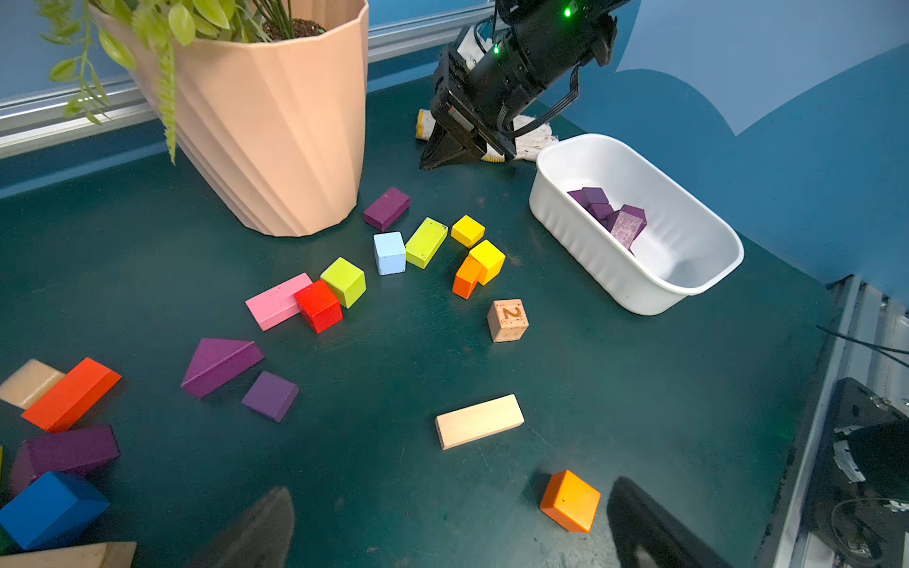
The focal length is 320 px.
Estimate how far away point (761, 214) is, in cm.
48.4
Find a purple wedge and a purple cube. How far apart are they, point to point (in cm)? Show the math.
Purple wedge: at (221, 365), depth: about 25.3 cm
Purple cube: at (269, 396), depth: about 25.5 cm
Offset across the image: about 4.4 cm
Depth offset = 25.5 - 25.3 = 0.2 cm
Straight-line distance = sqrt(offset across the image^2 + depth offset^2) = sqrt(4.4^2 + 0.2^2) = 4.4 cm
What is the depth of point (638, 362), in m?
0.34
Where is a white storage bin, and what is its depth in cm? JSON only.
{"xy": [639, 290], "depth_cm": 34.2}
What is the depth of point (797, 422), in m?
0.34
